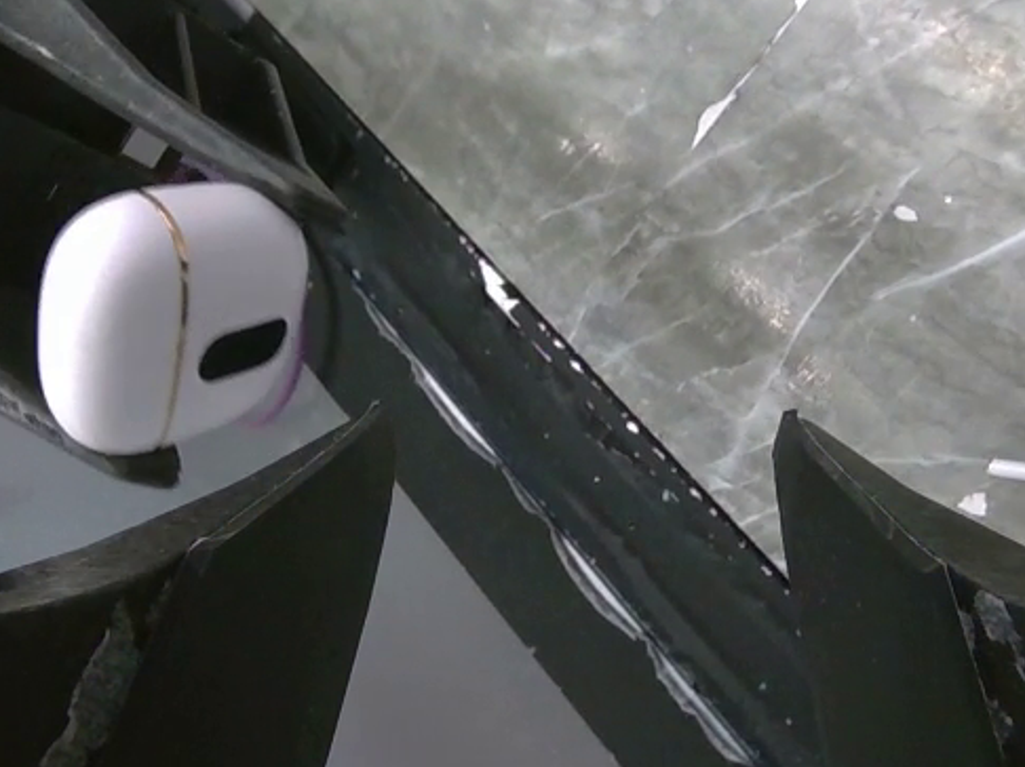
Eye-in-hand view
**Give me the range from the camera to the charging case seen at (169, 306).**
~13.8 centimetres.

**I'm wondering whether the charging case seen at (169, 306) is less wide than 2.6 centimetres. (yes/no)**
No.

